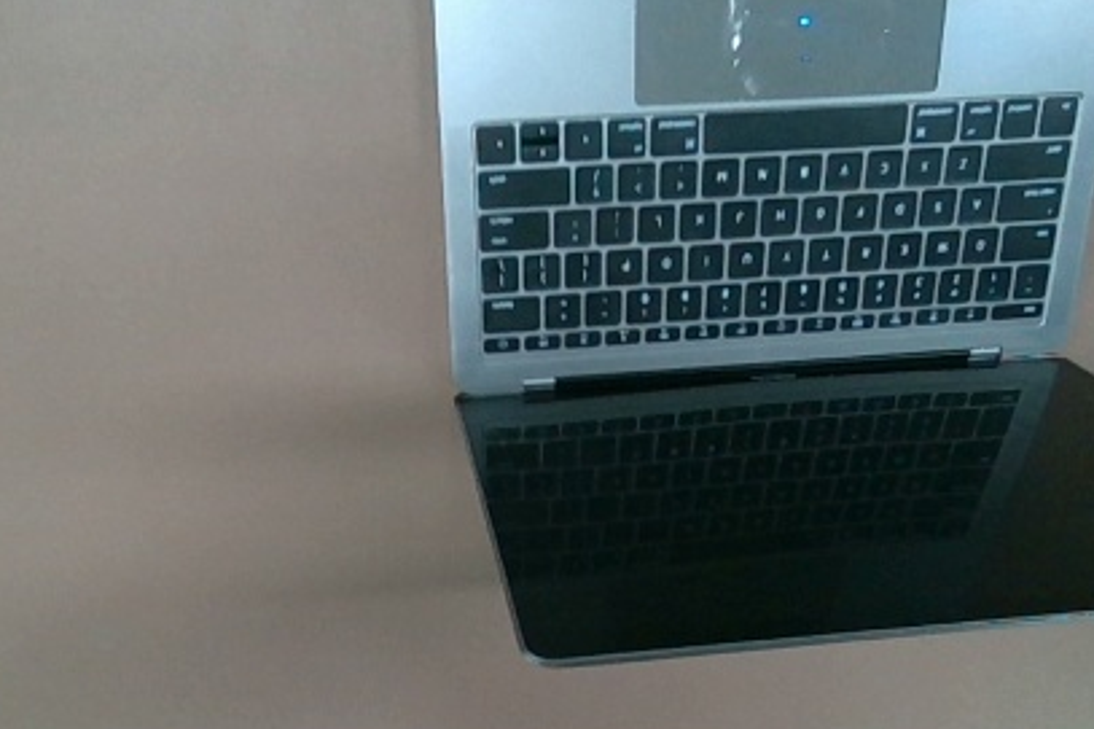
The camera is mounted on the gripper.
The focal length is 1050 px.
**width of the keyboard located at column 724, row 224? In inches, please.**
approx. 4.0 in

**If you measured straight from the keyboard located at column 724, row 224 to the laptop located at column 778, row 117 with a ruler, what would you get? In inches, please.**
approx. 2.0 in

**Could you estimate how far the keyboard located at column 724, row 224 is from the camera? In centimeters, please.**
approx. 46.7 cm

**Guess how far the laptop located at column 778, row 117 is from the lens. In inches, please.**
approx. 17.8 in

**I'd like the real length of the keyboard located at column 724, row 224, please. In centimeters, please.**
approx. 27.2 cm

